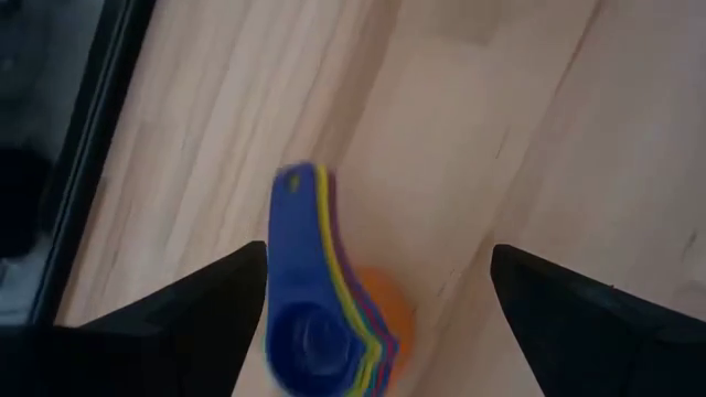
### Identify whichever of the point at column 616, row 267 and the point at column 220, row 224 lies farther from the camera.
point at column 220, row 224

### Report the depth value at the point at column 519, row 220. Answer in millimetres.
210

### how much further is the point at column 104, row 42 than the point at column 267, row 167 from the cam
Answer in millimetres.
79

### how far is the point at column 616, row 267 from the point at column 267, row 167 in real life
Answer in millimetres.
243

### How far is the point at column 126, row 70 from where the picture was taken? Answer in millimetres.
373

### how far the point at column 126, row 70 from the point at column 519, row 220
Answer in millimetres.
405

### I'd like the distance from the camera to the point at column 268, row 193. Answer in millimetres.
289

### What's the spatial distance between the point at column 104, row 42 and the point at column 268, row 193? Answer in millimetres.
264

